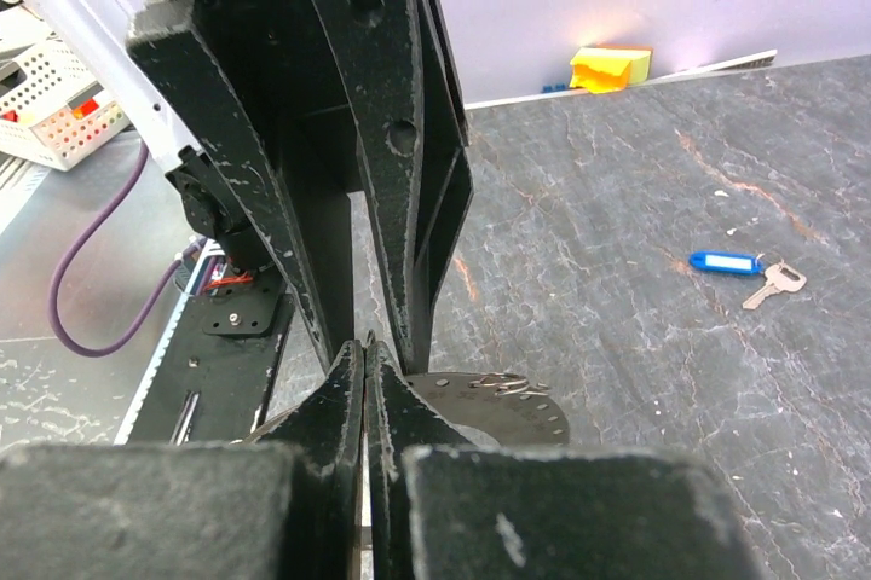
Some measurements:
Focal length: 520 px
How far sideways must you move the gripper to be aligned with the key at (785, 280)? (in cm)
right 31.3
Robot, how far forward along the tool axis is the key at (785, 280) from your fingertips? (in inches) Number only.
6.7
